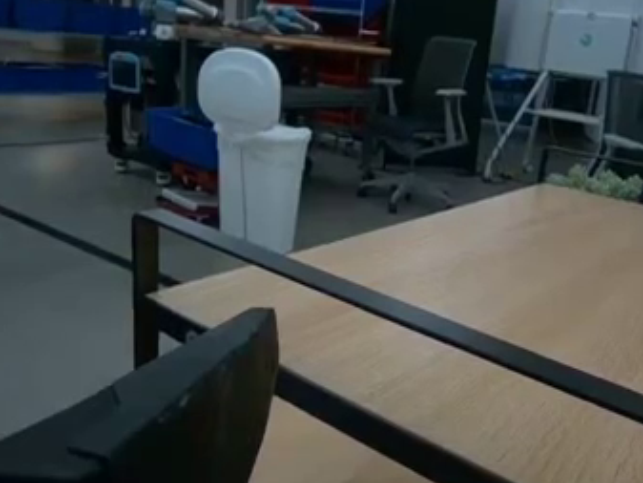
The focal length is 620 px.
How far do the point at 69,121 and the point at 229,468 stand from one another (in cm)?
594.8

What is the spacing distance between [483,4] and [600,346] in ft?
13.696

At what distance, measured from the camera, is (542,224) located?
0.417 metres

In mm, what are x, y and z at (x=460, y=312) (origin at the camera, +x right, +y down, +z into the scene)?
(60, 30, 262)

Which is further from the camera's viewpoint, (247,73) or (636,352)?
(247,73)

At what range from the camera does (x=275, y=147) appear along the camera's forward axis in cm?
280.4

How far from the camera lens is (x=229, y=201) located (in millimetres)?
3010

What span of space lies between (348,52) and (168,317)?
3.383 metres

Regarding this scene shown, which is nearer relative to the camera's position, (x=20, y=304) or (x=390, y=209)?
(x=20, y=304)

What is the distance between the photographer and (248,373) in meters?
0.094

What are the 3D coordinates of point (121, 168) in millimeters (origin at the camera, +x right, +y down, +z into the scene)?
(-1275, -475, 4258)

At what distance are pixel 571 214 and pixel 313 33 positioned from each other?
11.676 feet

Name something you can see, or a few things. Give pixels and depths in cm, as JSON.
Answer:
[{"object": "shelf", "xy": [569, 291], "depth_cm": 29.7}]

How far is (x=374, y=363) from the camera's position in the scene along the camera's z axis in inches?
8.20

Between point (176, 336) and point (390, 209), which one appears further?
point (390, 209)

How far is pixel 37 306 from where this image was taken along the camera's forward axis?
2312mm

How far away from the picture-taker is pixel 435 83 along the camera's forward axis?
11.371 feet

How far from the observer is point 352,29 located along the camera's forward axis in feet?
14.150
